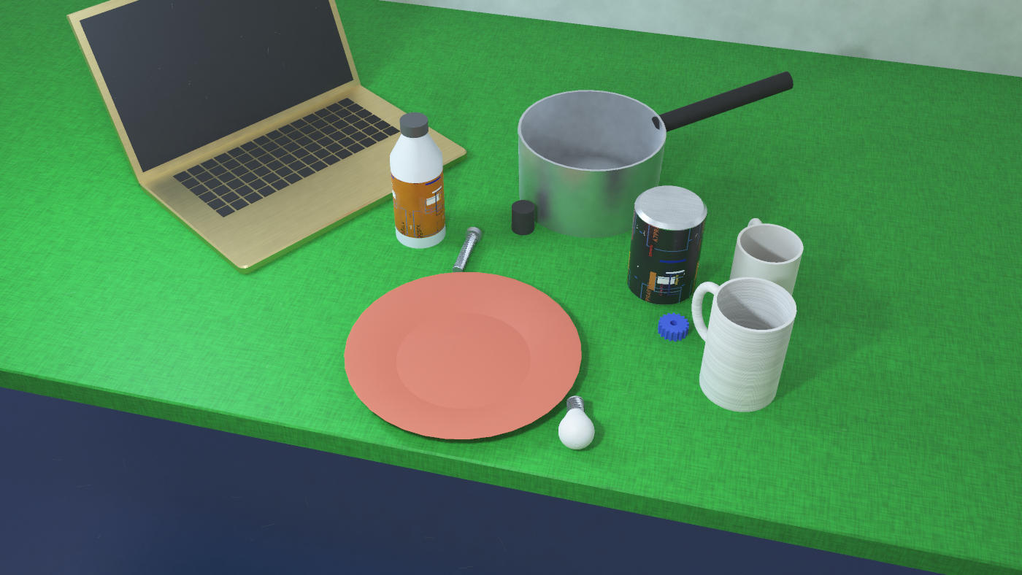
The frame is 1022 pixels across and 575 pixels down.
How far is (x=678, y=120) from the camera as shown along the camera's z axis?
123.6 centimetres

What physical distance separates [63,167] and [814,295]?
914mm

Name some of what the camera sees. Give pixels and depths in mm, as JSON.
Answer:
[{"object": "bolt", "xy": [467, 248], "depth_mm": 1179}, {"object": "mug", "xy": [741, 351], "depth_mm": 967}]

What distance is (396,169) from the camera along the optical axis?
1138 millimetres

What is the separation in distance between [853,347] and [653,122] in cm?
35.4

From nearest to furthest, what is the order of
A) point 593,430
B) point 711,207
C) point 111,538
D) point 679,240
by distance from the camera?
point 593,430 → point 679,240 → point 711,207 → point 111,538

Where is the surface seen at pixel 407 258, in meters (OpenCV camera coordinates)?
(-0.116, -0.032, 1.187)

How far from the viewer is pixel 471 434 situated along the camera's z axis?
3.188 feet

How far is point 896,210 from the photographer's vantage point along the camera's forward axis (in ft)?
4.14

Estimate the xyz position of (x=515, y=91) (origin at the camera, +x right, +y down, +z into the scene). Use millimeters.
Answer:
(6, -270, 1459)

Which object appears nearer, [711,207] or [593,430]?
[593,430]

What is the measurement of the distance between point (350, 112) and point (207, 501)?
0.94 metres

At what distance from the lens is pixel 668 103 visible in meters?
1.44

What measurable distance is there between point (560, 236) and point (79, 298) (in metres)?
0.53

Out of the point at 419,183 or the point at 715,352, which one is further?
the point at 419,183

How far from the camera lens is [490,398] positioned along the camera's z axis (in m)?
1.02

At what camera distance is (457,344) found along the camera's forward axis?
107.8 centimetres

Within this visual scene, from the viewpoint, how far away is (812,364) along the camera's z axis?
106.7cm
